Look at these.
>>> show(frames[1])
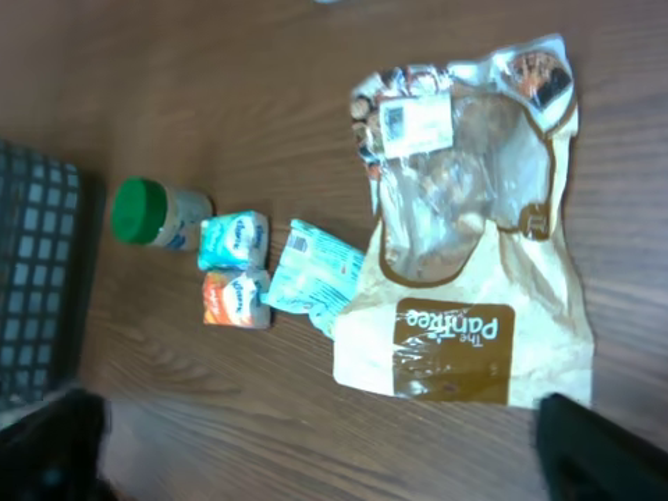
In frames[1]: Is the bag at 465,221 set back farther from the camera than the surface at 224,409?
nope
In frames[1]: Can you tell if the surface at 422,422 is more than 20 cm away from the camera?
yep
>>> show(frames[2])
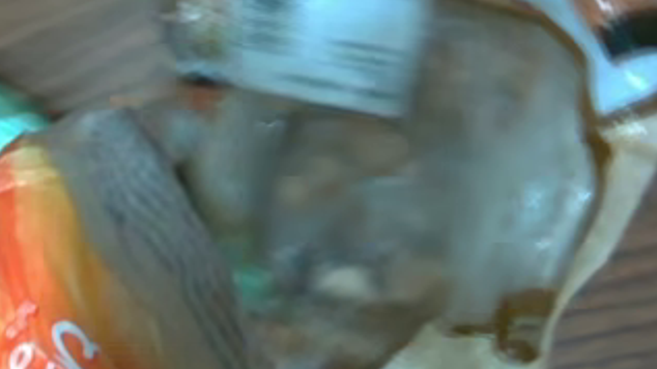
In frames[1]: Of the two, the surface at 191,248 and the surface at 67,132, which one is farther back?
the surface at 67,132
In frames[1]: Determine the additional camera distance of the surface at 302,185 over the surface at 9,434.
34 cm
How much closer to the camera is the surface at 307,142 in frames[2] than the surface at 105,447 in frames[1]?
39 cm
